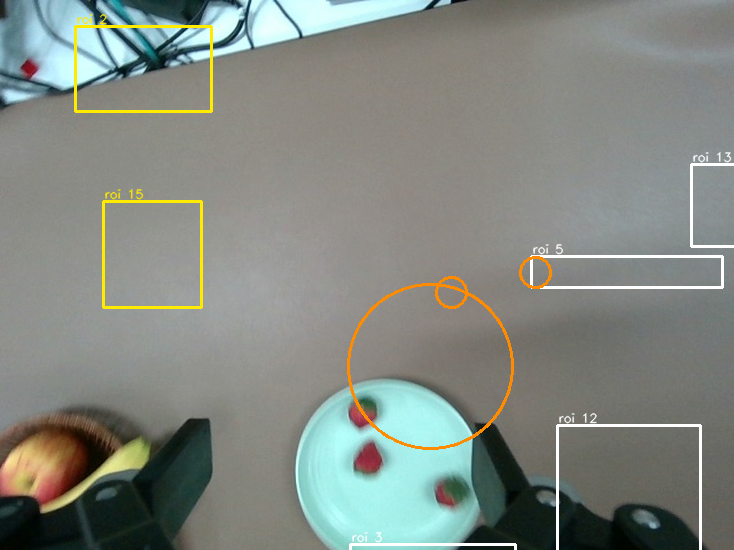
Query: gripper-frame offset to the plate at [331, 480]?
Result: left: 34 mm / down: 189 mm / forward: 312 mm
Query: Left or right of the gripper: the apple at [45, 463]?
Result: left
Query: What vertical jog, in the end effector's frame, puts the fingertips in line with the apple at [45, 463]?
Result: down: 151 mm
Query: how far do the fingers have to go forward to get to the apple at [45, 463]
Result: 274 mm
